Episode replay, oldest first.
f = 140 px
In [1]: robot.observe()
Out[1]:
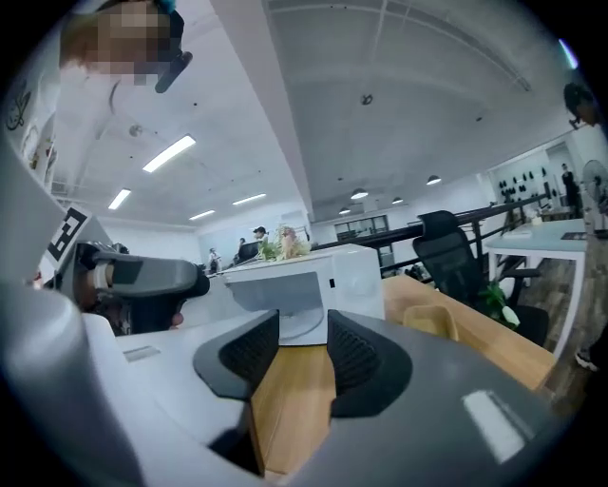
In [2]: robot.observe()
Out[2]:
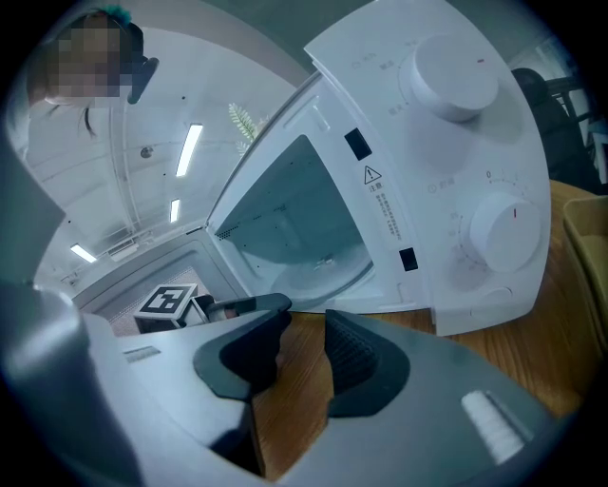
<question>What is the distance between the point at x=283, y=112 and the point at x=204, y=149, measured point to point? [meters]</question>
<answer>Roughly 3.79 m.</answer>
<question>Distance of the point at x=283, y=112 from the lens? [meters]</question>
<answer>Roughly 0.10 m.</answer>
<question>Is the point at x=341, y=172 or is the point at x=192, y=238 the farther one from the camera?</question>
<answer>The point at x=192, y=238.</answer>
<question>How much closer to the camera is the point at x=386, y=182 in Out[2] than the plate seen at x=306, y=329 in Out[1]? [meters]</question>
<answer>0.29 m.</answer>
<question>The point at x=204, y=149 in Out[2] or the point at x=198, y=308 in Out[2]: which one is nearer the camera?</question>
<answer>The point at x=198, y=308 in Out[2].</answer>
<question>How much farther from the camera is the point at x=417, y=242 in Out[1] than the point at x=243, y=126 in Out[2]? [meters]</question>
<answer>0.53 m.</answer>
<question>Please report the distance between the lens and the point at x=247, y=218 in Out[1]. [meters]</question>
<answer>Roughly 5.07 m.</answer>
